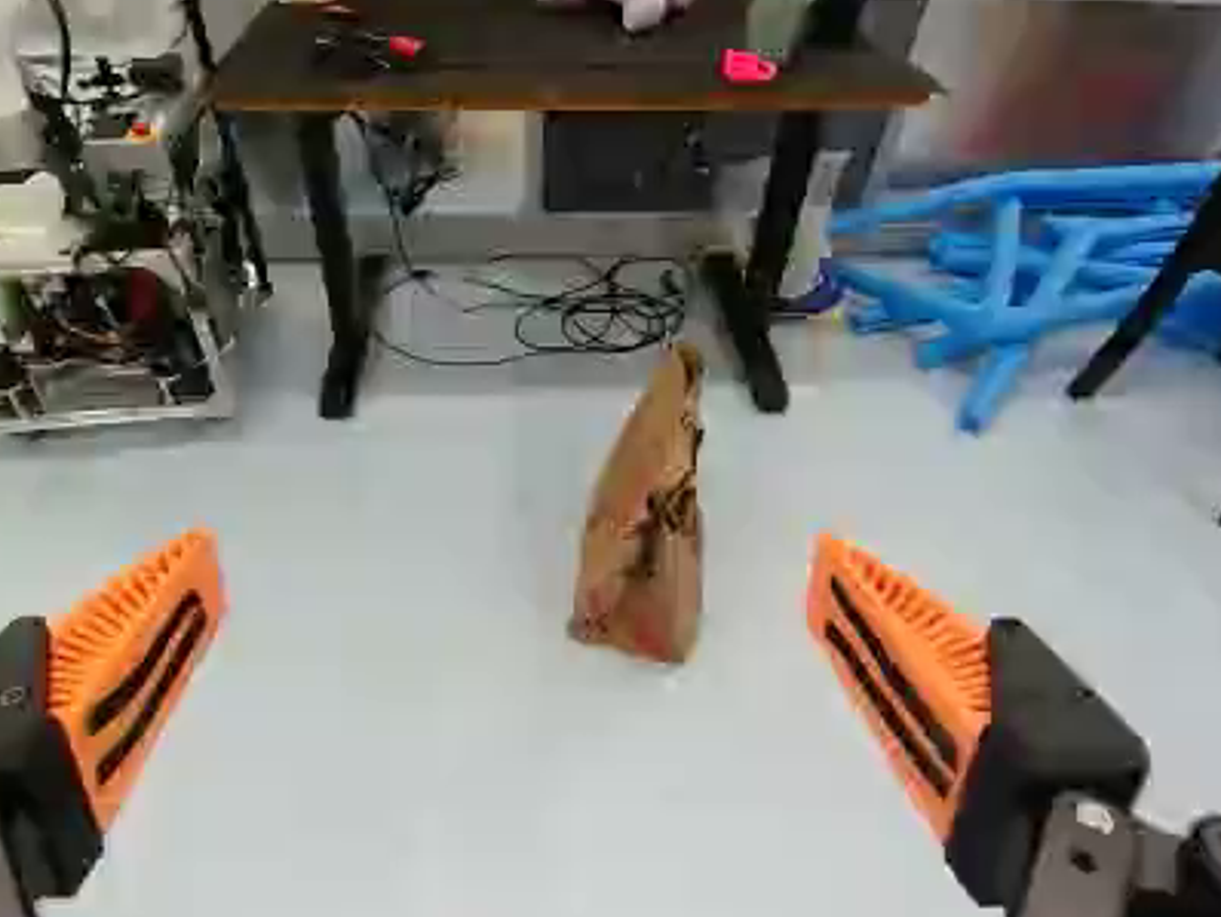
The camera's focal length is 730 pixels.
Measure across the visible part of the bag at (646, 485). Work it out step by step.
Actual span ≈ 44.8 cm
Edges: (632, 654), (658, 361)
Span in the image = √((658 - 632)² + (654 - 361)²) = 294 px
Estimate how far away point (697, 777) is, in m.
0.962
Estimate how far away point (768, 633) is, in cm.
112.6
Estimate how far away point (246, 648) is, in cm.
110.4
